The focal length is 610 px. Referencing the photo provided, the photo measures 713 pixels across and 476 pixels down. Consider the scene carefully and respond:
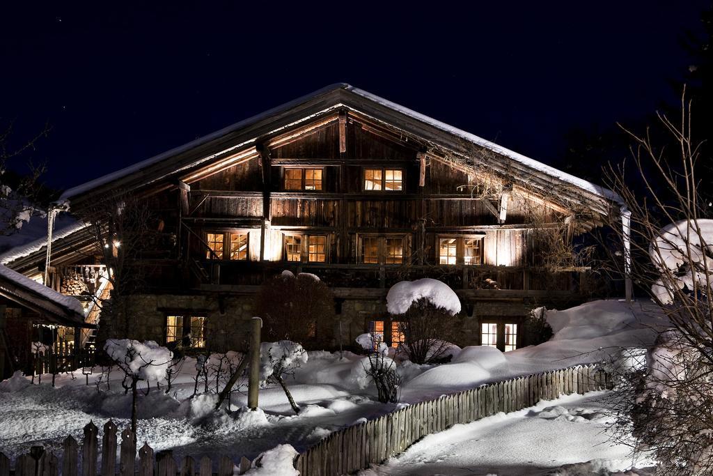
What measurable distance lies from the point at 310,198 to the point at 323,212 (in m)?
0.73

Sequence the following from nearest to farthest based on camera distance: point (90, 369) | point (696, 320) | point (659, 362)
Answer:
1. point (696, 320)
2. point (659, 362)
3. point (90, 369)

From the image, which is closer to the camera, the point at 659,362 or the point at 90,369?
the point at 659,362

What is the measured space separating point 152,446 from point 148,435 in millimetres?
681

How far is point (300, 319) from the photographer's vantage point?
1912 cm

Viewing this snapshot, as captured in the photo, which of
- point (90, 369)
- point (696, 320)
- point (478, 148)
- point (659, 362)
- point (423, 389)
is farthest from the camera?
point (478, 148)

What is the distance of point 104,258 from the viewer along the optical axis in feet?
72.5

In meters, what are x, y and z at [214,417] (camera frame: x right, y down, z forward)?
(-2.75, 3.46, 11.84)

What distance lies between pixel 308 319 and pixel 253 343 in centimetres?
715

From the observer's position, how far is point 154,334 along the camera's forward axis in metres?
22.2

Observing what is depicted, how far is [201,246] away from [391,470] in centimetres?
1501

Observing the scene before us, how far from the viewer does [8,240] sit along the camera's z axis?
116 ft

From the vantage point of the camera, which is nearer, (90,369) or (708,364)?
(708,364)

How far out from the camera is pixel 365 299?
21500mm

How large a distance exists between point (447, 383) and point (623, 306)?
815 cm

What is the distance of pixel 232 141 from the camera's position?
22.2m

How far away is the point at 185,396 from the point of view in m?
13.9

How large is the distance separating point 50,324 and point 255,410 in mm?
9600

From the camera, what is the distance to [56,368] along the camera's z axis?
1680cm

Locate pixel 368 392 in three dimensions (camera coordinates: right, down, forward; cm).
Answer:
(30, 383, 1520)

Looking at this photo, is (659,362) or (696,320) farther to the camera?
(659,362)

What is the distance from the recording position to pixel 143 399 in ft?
43.0

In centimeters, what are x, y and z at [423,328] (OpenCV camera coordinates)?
(194, 261, 1767)
